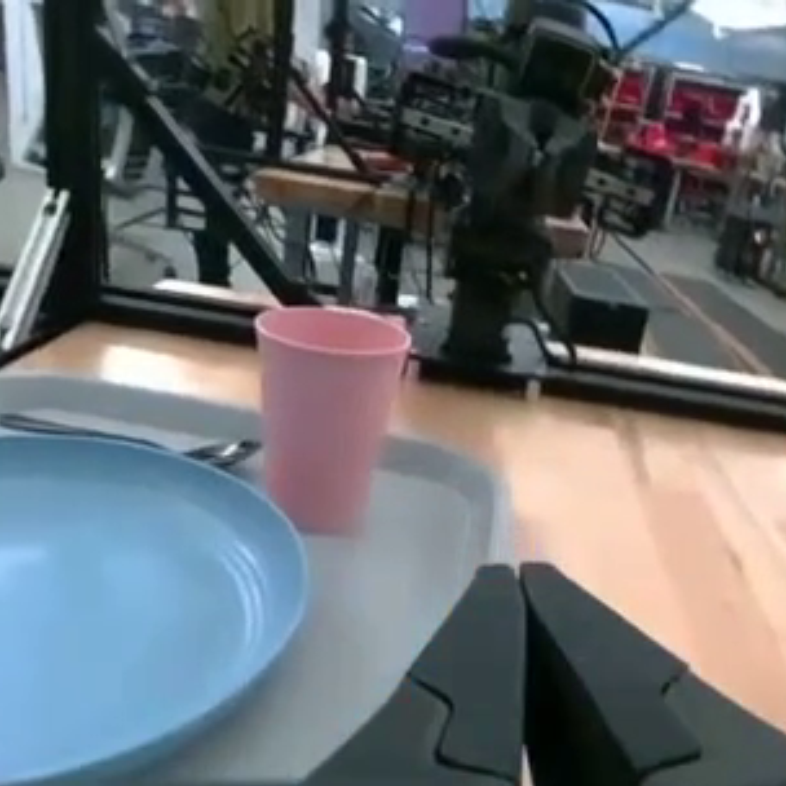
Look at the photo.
(1) To pick up the cup, how wide is it across? [metres]
Solution: 0.065 m
(2) What does the cup measure lengthwise? [metres]
Solution: 0.126 m
(3) What's the distance from my viewpoint to the dark spoon? [metres]
Solution: 0.535 m
